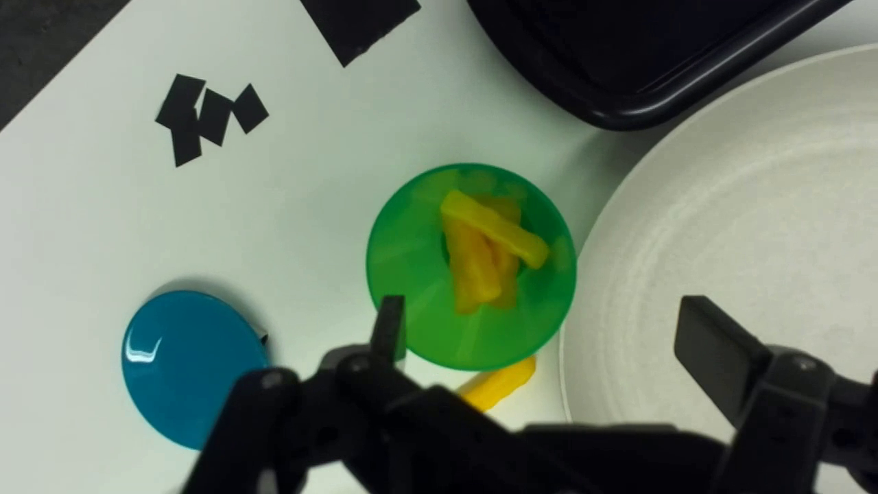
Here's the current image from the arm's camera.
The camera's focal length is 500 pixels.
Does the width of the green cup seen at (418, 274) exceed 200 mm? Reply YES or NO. NO.
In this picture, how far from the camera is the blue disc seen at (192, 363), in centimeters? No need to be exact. 30 cm from the camera.
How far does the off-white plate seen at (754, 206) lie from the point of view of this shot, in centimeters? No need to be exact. Estimated at 23 cm.
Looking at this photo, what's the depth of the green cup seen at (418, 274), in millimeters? Its depth is about 224 mm.
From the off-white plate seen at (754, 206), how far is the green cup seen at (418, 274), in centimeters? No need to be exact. Around 16 cm, point to point.
